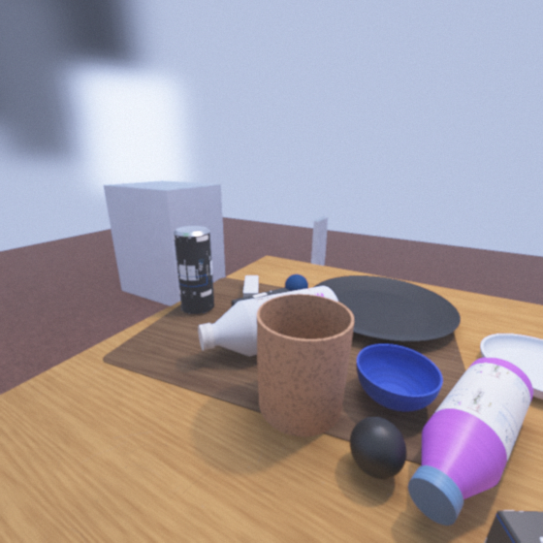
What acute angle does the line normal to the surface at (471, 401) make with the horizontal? 78 deg
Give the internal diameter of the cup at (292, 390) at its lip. 8 cm
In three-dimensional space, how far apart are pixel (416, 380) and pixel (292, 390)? 16 cm
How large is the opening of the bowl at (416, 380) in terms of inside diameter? 8 cm
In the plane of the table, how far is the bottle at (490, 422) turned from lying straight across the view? 42 deg
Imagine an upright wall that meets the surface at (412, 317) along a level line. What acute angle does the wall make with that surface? 90 deg
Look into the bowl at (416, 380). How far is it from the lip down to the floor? 4 cm
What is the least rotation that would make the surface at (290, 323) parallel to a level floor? 89 deg
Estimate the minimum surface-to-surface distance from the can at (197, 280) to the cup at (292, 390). 18 cm
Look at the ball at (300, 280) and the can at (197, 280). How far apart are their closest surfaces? 12 cm
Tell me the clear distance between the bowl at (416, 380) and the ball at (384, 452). 3 cm
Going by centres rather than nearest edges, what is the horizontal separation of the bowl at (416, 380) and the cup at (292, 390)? 10 cm
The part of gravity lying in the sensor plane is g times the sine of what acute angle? 69 deg
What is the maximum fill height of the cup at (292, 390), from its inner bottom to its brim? 10 cm
